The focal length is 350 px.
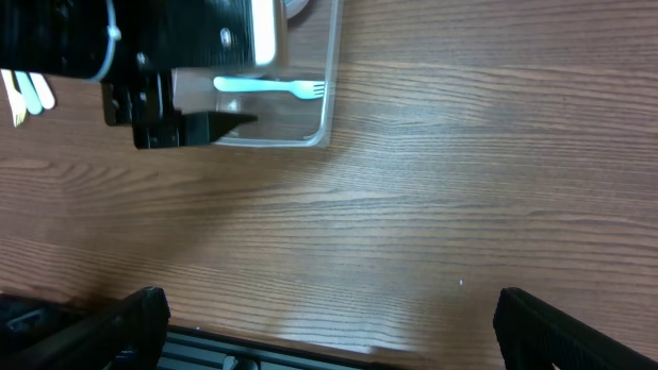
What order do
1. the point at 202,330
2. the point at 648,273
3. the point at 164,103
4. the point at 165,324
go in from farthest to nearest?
1. the point at 202,330
2. the point at 648,273
3. the point at 164,103
4. the point at 165,324

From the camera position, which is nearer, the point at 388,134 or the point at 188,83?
the point at 388,134

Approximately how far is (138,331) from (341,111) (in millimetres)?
378

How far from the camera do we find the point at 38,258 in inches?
20.00

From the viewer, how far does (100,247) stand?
1.606ft

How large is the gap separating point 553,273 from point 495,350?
0.11 meters

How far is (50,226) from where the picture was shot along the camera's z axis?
0.51m

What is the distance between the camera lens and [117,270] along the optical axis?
483 millimetres

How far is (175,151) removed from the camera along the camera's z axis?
47.4cm

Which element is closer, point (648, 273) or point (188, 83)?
point (648, 273)

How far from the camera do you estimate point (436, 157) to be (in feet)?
1.35

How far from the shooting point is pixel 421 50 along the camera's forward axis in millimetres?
418

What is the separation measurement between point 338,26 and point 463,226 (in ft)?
0.93

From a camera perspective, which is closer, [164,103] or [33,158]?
[164,103]

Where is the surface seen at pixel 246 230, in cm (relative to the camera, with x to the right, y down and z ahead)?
(-10.7, 5.9, 45.0)

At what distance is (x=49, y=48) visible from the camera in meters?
0.15

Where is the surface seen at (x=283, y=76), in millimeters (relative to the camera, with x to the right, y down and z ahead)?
(-59, -142, 447)

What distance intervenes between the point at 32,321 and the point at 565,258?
0.66m

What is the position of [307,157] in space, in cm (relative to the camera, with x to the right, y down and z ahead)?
(-2.8, -3.5, 43.9)

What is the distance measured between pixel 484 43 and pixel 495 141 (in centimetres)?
11.8

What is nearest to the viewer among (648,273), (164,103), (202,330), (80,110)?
(164,103)

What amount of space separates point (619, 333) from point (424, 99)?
329 millimetres

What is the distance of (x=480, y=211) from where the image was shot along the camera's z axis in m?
0.40
